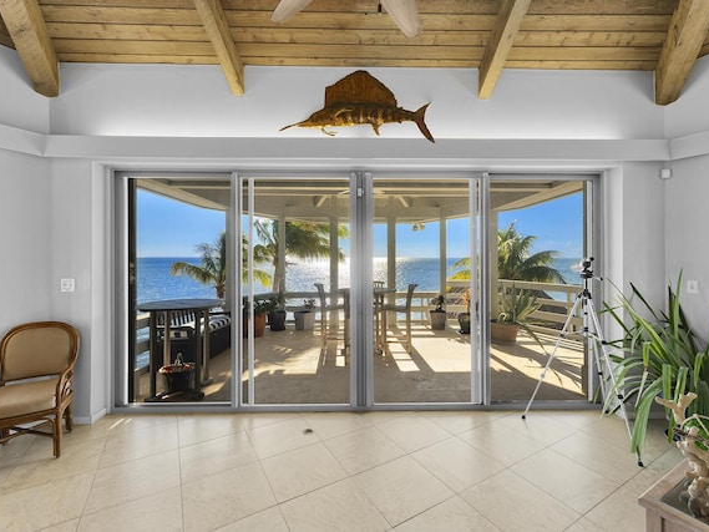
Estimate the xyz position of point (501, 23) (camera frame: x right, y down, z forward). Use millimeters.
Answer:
(1098, -1806, 2591)

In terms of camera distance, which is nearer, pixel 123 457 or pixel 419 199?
pixel 123 457

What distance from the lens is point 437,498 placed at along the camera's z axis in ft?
6.57

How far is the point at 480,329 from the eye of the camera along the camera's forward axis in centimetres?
322

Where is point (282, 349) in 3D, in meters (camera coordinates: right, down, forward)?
(-0.66, 0.77, 3.27)

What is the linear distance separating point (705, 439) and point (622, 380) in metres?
1.54

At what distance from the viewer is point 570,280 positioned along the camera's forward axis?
3.20m

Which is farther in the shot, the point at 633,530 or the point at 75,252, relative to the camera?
the point at 75,252

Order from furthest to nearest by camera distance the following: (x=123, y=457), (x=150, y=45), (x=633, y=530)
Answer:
(x=150, y=45), (x=123, y=457), (x=633, y=530)

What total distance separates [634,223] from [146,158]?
4157mm

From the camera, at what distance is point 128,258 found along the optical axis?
328 cm

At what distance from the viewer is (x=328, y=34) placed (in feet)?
9.43

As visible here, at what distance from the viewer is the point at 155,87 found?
10.1 ft

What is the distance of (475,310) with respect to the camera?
3.22m

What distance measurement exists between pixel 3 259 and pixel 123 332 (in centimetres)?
101

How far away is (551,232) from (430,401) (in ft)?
6.30

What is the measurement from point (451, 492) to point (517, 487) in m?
0.41

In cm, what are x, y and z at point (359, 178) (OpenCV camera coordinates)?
(5, -78, 316)

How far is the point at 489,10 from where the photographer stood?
2.73 meters

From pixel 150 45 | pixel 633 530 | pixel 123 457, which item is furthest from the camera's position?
pixel 150 45

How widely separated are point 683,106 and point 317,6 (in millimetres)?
3153

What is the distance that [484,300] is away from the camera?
10.5 feet

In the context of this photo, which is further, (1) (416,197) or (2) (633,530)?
(1) (416,197)
